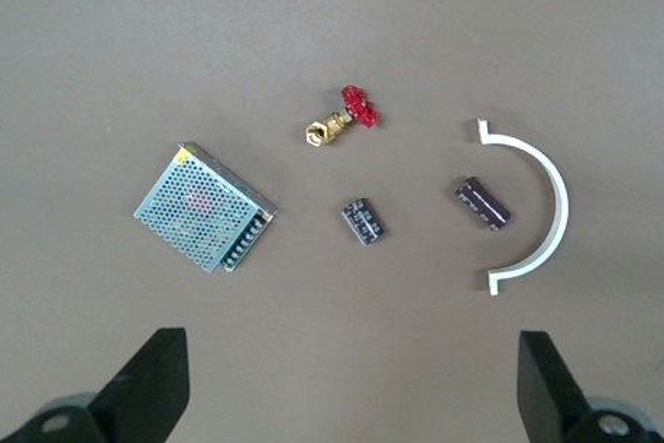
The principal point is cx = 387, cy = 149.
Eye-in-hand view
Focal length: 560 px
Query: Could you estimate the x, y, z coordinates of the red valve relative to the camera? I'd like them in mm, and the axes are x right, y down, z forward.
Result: (-30, -44, 595)
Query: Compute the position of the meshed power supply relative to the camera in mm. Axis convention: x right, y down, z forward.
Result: (-212, 65, 627)
